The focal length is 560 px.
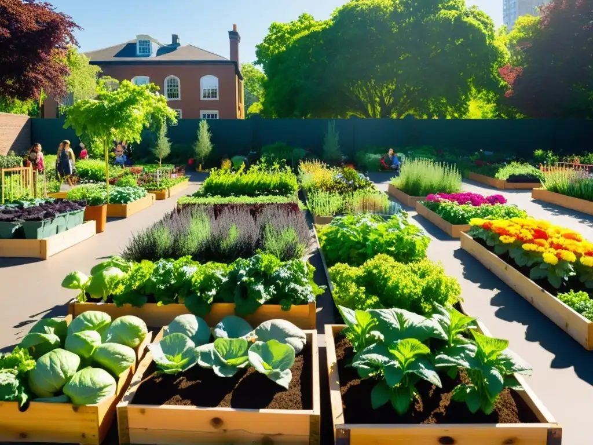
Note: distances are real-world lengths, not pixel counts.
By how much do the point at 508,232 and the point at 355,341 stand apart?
12.7ft

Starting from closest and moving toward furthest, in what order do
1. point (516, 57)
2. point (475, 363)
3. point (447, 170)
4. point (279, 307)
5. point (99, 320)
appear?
point (475, 363), point (99, 320), point (279, 307), point (447, 170), point (516, 57)

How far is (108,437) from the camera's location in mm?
3084

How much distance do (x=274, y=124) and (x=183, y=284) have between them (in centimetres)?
2210

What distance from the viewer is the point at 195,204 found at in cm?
891

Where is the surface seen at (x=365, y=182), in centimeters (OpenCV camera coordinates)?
(145, -84, 1177)

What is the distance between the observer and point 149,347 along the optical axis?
10.8ft

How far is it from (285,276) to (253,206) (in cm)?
444

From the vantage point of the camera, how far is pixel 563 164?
66.0ft

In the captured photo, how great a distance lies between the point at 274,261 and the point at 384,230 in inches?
76.8

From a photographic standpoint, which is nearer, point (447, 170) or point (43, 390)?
point (43, 390)

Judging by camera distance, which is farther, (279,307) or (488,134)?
(488,134)

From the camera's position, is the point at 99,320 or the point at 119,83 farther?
the point at 119,83

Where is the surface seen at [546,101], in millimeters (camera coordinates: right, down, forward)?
(11897, -5763, 26422)

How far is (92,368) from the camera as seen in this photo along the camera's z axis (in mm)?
3086

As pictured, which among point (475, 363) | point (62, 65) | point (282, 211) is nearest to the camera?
point (475, 363)

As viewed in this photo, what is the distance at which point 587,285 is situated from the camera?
5.20m

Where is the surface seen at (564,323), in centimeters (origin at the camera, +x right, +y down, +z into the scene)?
(227, 86, 472)

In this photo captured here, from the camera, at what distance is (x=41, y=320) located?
3633mm

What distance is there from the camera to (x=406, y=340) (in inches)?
116

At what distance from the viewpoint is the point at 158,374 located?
332cm

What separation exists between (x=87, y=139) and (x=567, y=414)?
73.4ft

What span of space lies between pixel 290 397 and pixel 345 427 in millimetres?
433
